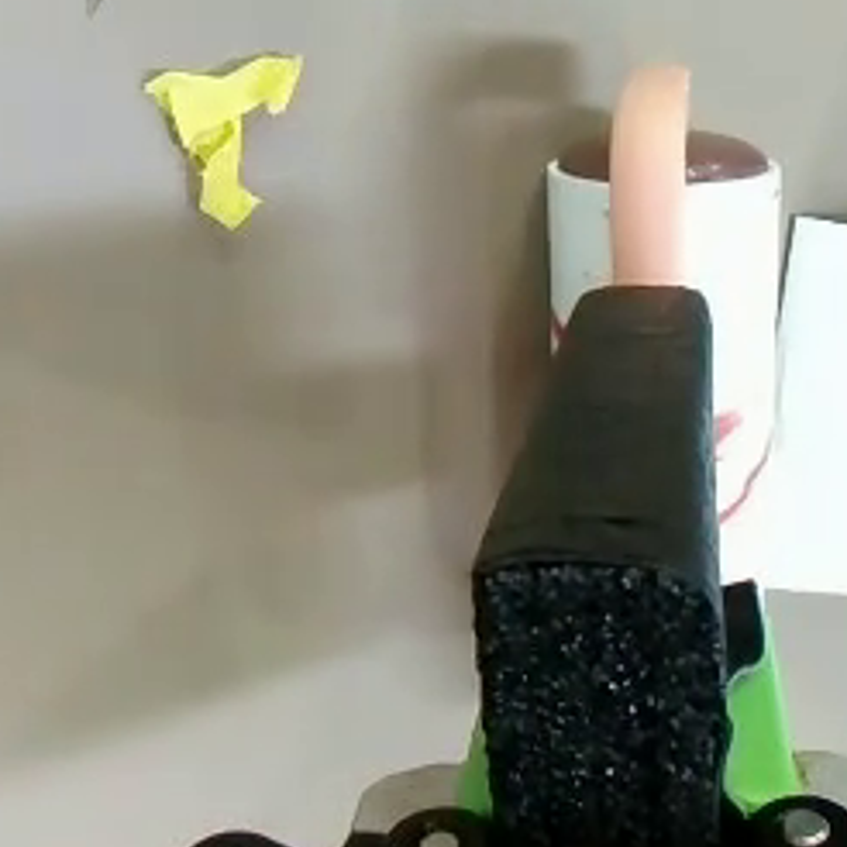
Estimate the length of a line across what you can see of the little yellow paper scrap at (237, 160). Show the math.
True size ≈ 2.4 cm
Endpoints: (222, 70), (248, 220)
Size in pixels = √((248 - 222)² + (220 - 70)²) = 152 px
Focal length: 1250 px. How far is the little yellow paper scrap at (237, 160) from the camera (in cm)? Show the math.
Distance = focal length · true size / size in pixels = 1250 · 2.4 / 152 = 19.7 cm
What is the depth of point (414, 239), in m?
0.228
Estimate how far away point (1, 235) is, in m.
0.168
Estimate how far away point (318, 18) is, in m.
0.204
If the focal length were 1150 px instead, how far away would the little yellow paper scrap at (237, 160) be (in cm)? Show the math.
Distance = focal length · true size / size in pixels = 1150 · 2.4 / 152 = 18.2 cm
